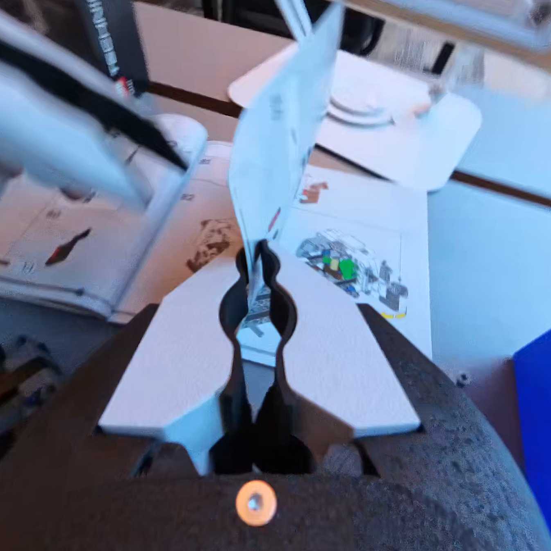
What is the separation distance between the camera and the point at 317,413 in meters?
0.067

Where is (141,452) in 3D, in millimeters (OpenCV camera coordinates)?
(-24, 32, 59)

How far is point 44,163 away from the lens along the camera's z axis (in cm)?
9.3

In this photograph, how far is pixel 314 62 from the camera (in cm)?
14.8

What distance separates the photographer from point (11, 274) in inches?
7.33

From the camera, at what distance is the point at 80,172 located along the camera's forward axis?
0.318ft

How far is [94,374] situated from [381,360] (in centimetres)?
6.6

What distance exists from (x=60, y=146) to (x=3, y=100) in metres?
0.017

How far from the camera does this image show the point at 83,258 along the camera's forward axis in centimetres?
20.3

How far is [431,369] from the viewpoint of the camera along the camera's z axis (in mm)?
77

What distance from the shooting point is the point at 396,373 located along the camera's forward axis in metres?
0.076

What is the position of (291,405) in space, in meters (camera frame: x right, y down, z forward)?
(0.003, 0.027, 0.070)

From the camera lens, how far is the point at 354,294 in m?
0.221

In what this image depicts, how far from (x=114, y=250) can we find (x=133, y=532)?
0.636ft

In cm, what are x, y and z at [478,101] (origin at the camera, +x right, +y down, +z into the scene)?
(21.9, -18.8, 36.9)
